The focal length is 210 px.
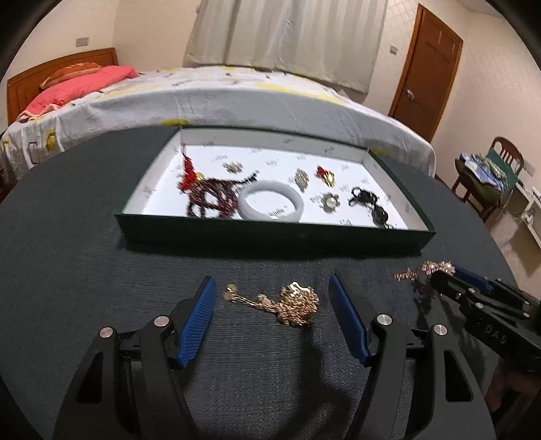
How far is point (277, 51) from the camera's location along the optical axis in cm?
127.3

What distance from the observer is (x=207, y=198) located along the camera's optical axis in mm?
206

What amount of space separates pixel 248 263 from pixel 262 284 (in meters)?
0.021

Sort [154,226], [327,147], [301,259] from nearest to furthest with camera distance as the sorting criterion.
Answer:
[154,226] → [301,259] → [327,147]

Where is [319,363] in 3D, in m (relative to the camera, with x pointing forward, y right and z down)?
(0.115, 0.031, 0.091)

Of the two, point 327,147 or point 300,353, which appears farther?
point 327,147

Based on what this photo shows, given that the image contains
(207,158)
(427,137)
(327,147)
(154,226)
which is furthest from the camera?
(427,137)

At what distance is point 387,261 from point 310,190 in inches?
4.94

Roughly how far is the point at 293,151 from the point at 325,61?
5.494ft

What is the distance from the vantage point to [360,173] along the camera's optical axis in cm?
32.2

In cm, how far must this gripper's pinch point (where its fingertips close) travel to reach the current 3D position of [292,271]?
4.0

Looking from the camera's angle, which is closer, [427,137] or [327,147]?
[327,147]

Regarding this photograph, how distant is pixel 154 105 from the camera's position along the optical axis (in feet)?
1.343

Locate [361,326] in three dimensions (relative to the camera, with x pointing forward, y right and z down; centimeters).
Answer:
(7.1, 3.6, 4.0)

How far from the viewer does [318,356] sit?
119 mm

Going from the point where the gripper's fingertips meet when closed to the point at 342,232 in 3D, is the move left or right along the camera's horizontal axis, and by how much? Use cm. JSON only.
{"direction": "right", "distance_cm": 5.7}

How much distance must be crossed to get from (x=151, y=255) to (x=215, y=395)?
0.119 metres

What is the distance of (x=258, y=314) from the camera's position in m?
0.136

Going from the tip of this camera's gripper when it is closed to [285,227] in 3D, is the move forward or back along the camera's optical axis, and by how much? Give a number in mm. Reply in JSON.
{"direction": "forward", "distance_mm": 23}

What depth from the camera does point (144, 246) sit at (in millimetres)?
155

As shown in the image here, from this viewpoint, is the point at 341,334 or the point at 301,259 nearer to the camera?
the point at 341,334

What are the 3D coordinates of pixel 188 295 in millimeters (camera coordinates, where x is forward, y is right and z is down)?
(135, -61, 50)

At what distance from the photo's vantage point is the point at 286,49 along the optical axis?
1262 millimetres

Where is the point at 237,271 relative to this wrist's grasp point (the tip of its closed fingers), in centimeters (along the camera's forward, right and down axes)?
(2.8, -2.7, 0.0)

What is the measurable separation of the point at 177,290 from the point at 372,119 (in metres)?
0.595

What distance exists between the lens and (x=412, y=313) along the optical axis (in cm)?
15.0

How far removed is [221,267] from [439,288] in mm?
191
